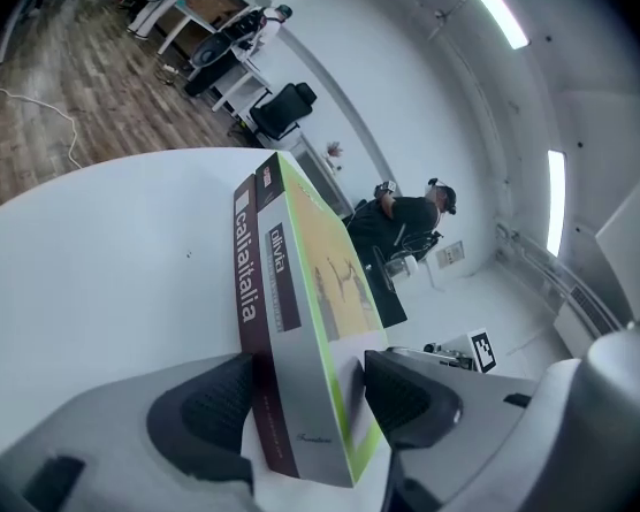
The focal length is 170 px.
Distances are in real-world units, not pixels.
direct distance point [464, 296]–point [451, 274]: 0.52 m
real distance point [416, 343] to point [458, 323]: 0.80 m
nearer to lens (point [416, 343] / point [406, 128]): Point [406, 128]
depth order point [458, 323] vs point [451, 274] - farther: Point [451, 274]
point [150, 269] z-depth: 0.07 m
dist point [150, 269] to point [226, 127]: 2.57 m
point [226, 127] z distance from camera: 1.75 m
